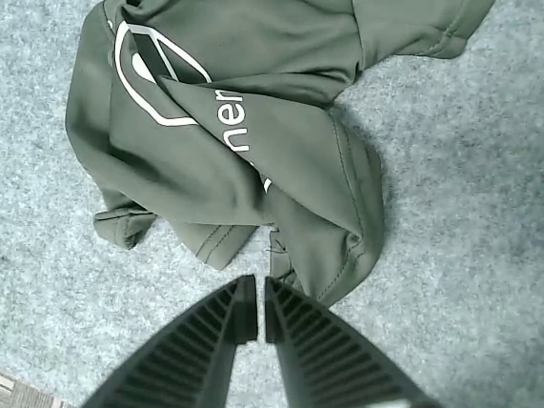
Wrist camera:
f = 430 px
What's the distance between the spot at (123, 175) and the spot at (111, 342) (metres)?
approx. 0.088m
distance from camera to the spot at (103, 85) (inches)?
approx. 8.2in
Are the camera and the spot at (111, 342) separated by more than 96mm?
yes
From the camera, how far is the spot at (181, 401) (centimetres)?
approx. 8.0cm
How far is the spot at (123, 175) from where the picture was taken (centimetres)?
approx. 20.1cm
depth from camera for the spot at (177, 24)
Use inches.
approx. 8.1in
